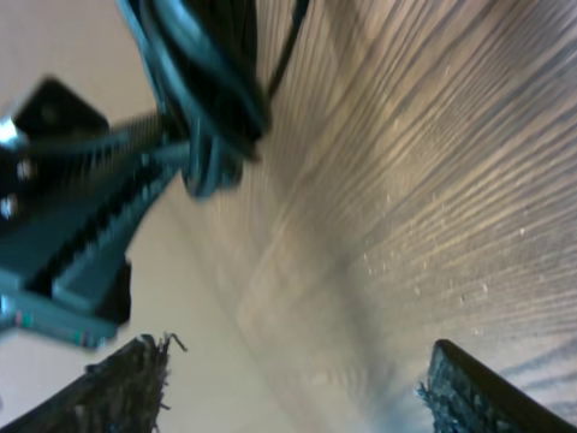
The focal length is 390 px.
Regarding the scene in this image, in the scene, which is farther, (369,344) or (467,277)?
(369,344)

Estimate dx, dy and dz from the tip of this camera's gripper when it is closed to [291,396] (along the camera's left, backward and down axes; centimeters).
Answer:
(-0.3, -63.4, 30.2)

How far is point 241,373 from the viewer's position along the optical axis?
890 mm

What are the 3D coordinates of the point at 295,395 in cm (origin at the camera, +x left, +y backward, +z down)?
(-1.3, -69.1, 31.6)

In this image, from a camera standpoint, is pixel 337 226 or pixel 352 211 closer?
pixel 352 211

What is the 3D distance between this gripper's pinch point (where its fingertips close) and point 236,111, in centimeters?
7.4

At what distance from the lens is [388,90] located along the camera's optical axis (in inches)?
7.41

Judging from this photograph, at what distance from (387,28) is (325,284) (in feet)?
0.786

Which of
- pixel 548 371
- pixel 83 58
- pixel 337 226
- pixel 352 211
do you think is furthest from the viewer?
pixel 83 58

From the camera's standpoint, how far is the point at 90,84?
0.614 meters

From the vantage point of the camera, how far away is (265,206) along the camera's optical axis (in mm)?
413

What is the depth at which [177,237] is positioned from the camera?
1.003 meters

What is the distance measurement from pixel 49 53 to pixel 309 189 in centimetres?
45.6

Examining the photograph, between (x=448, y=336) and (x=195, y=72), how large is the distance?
203mm

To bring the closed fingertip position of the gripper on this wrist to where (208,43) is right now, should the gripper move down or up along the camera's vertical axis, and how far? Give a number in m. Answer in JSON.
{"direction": "up", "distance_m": 0.081}

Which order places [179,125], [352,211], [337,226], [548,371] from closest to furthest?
[179,125]
[548,371]
[352,211]
[337,226]

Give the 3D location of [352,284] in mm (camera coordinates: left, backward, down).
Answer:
(-52, -311, 54)

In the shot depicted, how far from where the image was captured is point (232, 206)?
1.710ft

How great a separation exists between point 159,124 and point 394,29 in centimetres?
10.9

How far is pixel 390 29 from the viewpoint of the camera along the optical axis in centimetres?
17.2

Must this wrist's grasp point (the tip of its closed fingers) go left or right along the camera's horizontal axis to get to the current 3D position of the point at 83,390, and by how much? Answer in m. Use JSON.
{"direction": "left", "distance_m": 0.038}

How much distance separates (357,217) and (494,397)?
20.0 centimetres

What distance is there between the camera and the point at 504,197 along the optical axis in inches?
6.19

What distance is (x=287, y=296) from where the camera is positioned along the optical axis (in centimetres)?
47.7

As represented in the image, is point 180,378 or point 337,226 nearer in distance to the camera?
point 337,226

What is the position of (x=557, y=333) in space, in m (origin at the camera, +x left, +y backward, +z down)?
(-0.115, -0.162, 0.050)

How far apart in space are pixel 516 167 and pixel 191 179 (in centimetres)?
12.4
